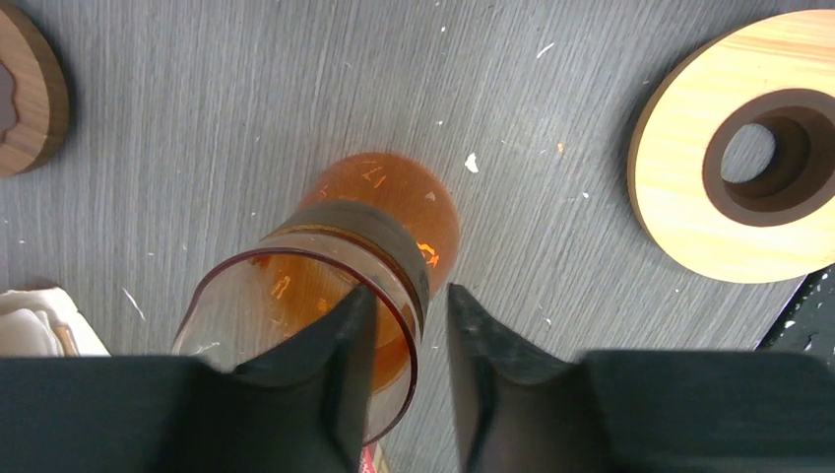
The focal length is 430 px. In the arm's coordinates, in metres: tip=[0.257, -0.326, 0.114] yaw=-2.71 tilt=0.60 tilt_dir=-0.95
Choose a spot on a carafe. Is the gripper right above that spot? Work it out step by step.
Carafe: at (394, 192)
Going straight down, the gripper lands at: (410, 290)
Gap right in the picture ~ -0.017 m
Gap up in the picture ~ 0.022 m
Picture right, in the arm's axes = (cos(yaw), sin(yaw)) = (cos(-2.71), sin(-2.71)) = (-0.908, -0.418)
Picture up, in the arm's axes = (-sin(yaw), cos(yaw)) = (0.418, -0.908)
Move = gap right * picture right + gap up * picture up = -0.017 * (-0.908, -0.418) + 0.022 * (0.418, -0.908) = (0.025, -0.013) m
New position = tip + move = (0.257, -0.326) + (0.025, -0.013) = (0.282, -0.339) m
Length of the move = sqrt(0.025**2 + (-0.013)**2) = 0.028 m
Lined up (within 0.02 m)? 0.028 >= 0.02, so no
